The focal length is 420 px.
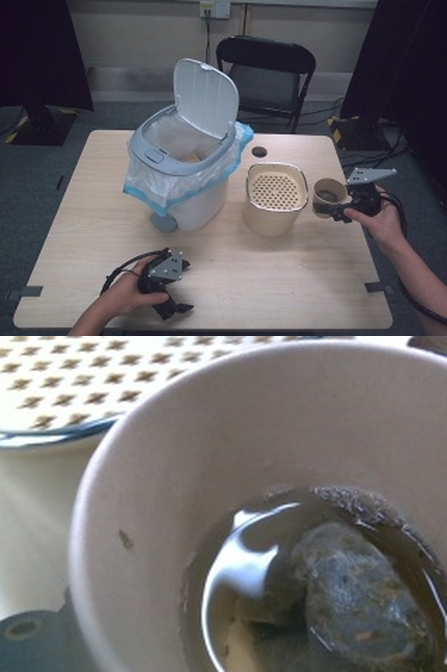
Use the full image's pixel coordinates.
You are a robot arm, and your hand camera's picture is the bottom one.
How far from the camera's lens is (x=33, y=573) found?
23.0 centimetres

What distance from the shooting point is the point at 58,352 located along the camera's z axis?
0.557ft

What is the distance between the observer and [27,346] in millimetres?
172

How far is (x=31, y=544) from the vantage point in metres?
0.242

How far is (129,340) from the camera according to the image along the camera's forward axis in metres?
0.169

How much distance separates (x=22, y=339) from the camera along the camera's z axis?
0.177 m

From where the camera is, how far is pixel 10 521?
254 millimetres

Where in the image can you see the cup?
(359,457)

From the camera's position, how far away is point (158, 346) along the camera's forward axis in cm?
16.5

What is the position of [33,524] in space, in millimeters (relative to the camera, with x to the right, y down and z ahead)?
(-108, 12, 250)

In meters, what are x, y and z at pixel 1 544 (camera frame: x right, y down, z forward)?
(-0.123, 0.023, 0.245)
